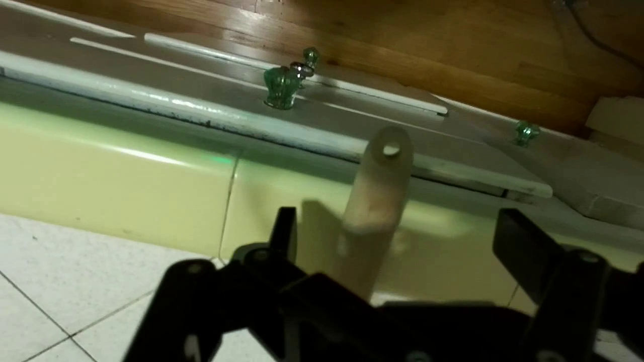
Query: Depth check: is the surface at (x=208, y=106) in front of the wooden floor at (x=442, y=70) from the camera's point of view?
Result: yes
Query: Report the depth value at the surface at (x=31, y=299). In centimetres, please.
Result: 20.5
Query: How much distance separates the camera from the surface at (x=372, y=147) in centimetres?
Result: 15.1
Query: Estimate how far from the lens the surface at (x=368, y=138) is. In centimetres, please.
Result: 28.8
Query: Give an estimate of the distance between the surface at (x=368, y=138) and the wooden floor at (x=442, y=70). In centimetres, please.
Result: 80.4
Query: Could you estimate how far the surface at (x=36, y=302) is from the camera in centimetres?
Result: 20.6
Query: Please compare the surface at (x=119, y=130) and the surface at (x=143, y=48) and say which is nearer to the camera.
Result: surface at (x=119, y=130)
